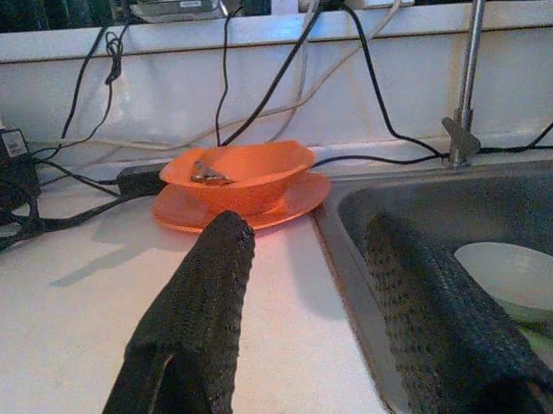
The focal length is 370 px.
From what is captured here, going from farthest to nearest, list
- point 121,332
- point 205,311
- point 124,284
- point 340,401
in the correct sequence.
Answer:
point 124,284 > point 121,332 > point 340,401 > point 205,311

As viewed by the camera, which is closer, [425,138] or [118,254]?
[118,254]

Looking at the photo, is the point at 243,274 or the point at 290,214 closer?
the point at 243,274

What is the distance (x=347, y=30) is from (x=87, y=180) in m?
0.451

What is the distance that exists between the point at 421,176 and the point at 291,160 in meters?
0.209

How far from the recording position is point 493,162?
57.4cm

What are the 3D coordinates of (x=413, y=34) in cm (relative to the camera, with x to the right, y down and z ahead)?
(20.3, -25.7, 53.2)

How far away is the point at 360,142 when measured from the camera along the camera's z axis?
1.966 feet

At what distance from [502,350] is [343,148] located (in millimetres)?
556

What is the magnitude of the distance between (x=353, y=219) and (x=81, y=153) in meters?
0.429

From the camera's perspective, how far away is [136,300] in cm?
28.9

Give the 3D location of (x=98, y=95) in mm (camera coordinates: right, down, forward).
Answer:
(-268, -168, 547)

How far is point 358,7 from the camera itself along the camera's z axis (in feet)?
1.643

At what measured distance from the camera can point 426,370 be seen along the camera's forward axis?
6.6cm

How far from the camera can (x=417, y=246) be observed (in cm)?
7.8

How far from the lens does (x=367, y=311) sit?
0.256m

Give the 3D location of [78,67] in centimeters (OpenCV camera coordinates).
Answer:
(-29.2, -20.6, 53.4)

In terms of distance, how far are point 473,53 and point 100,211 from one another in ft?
1.803

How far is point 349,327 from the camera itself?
0.242 meters

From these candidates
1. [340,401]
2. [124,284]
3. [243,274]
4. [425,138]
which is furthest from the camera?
[425,138]

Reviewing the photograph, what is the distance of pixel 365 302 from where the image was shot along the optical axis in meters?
0.266

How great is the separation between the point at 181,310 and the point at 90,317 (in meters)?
0.251

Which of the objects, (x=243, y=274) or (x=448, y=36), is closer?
(x=243, y=274)
